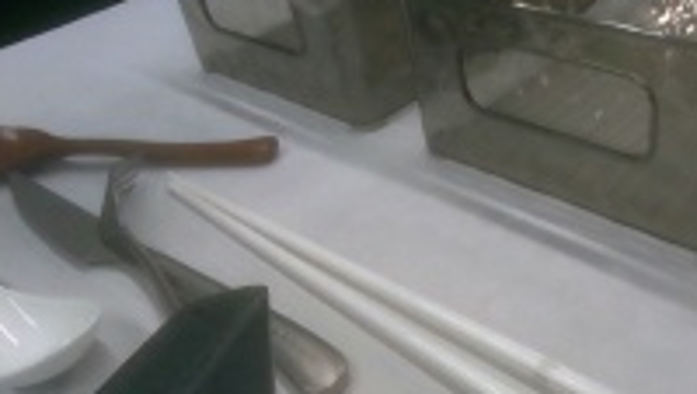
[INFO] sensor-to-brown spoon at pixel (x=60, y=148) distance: 39.5 cm
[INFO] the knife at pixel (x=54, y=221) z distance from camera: 34.8 cm
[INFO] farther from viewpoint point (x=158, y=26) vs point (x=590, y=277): point (x=158, y=26)
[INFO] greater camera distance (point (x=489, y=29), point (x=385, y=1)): point (x=385, y=1)
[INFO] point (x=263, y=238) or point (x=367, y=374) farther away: point (x=263, y=238)
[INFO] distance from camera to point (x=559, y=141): 27.2 cm
